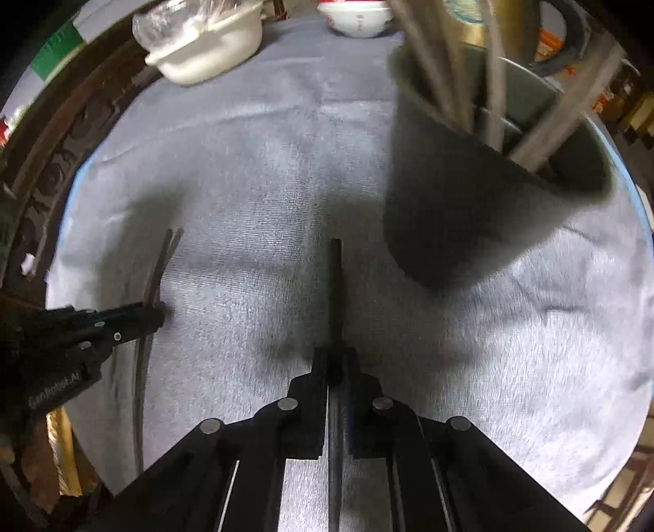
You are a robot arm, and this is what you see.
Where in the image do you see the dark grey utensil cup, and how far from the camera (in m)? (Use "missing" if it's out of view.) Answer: [462, 204], 0.059 m
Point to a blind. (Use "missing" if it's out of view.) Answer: missing
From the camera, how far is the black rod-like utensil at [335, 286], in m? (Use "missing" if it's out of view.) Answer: 0.136 m
